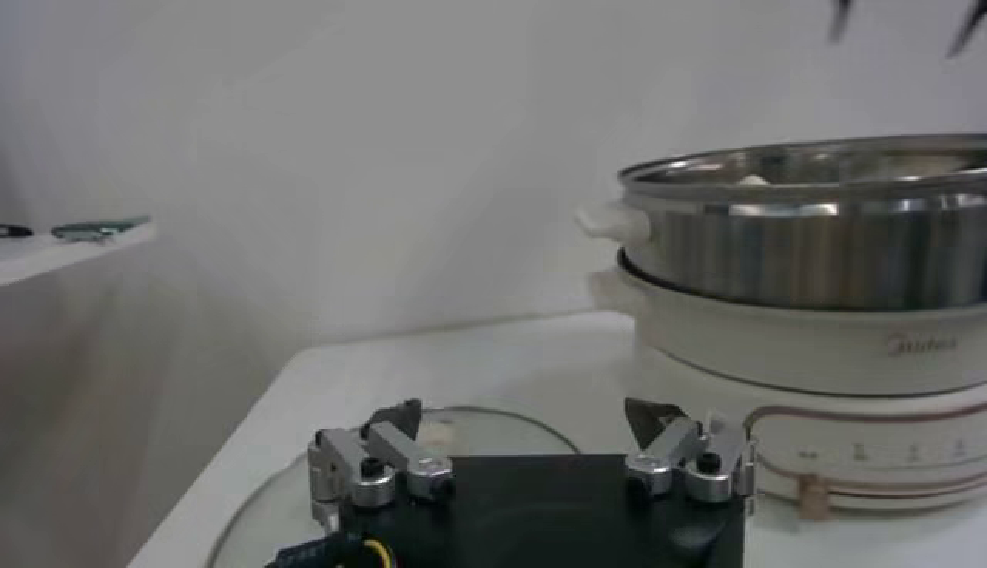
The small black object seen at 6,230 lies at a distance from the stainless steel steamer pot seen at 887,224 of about 844 millimetres.
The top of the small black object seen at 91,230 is 224 millimetres above the tabletop.
